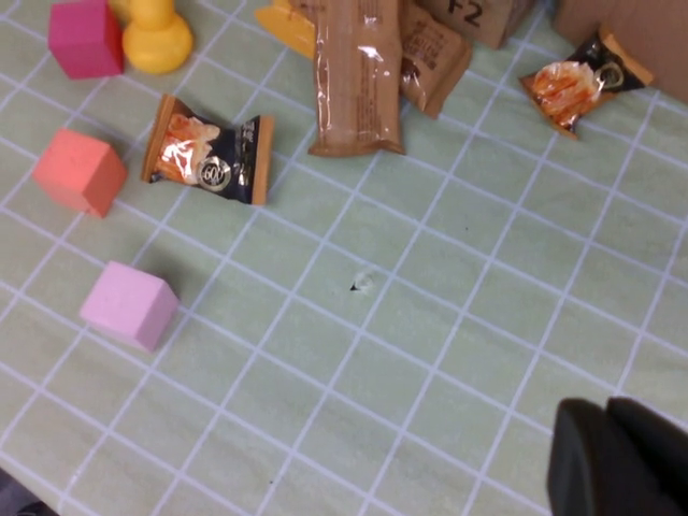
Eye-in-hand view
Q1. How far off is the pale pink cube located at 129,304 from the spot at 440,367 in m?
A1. Around 0.182 meters, point to point.

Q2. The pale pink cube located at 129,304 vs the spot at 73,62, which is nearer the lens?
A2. the pale pink cube located at 129,304

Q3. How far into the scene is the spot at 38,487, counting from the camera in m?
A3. It's roughly 0.364 meters from the lens.

